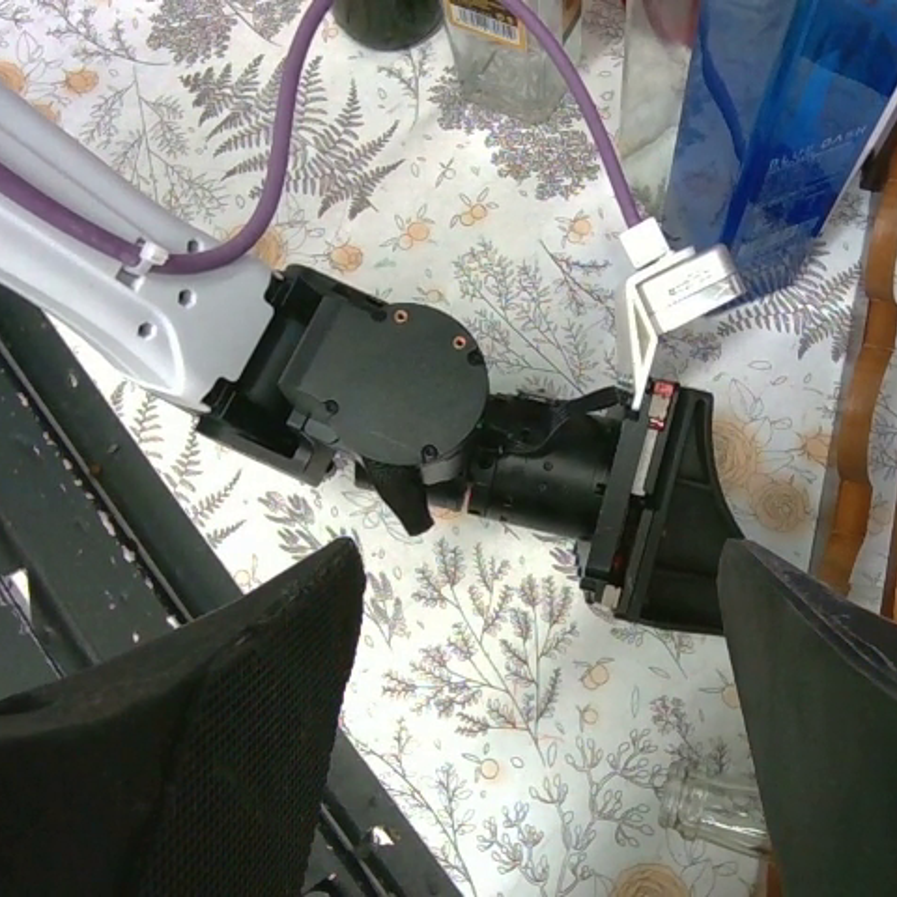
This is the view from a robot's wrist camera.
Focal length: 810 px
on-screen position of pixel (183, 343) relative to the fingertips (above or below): above
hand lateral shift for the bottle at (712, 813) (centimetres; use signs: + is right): 7.4
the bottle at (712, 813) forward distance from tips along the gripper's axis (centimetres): 2.6
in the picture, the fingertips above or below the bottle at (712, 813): above
